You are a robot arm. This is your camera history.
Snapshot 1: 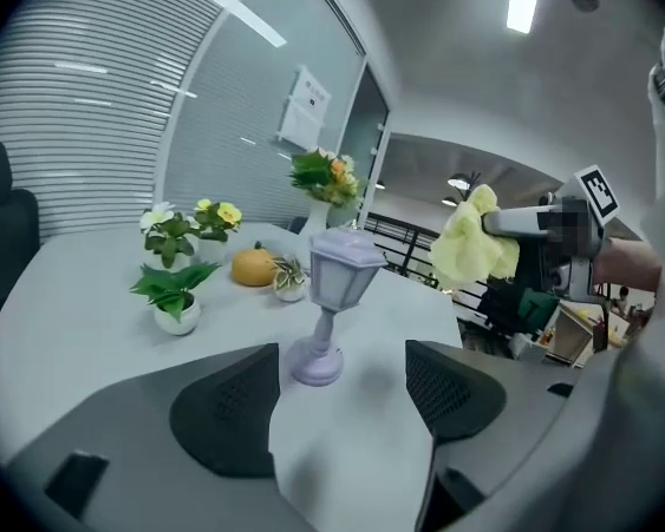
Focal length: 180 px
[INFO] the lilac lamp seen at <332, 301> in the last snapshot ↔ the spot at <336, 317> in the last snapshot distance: 186 millimetres
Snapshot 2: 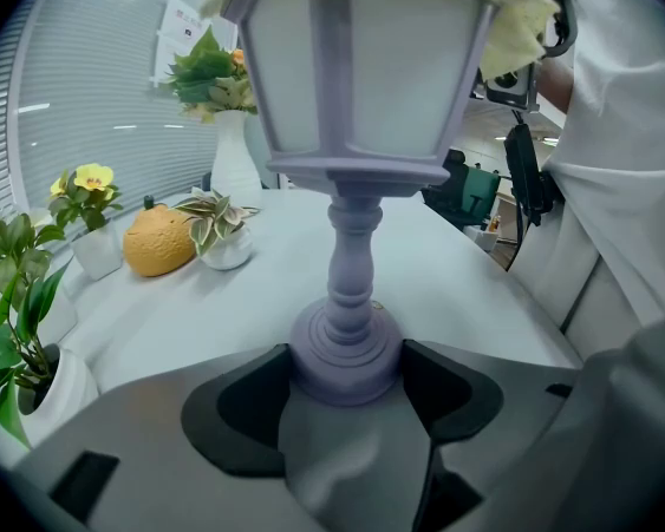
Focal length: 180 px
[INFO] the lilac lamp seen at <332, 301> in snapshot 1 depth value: 168 millimetres
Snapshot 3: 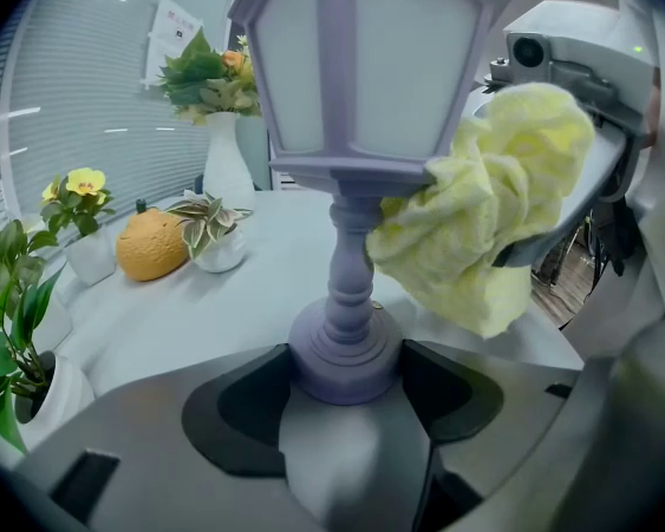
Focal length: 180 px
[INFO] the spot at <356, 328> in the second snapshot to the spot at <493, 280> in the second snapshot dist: 212 millimetres
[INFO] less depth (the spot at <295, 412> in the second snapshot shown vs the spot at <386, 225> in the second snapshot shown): the spot at <295, 412> in the second snapshot shown
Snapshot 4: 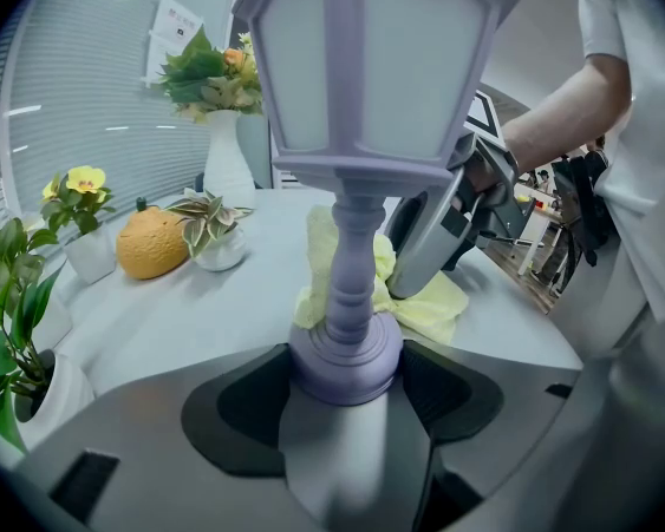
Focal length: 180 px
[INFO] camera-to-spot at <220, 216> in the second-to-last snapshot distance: 149 millimetres
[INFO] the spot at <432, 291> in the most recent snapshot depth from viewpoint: 133 millimetres
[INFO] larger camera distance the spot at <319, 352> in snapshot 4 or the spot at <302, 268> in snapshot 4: the spot at <302, 268> in snapshot 4
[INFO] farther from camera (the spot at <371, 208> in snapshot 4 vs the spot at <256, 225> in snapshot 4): the spot at <256, 225> in snapshot 4
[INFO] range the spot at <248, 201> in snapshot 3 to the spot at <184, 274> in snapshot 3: 211 millimetres
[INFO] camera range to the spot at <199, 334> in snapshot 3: 120 millimetres
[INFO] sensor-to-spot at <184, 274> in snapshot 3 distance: 181 millimetres
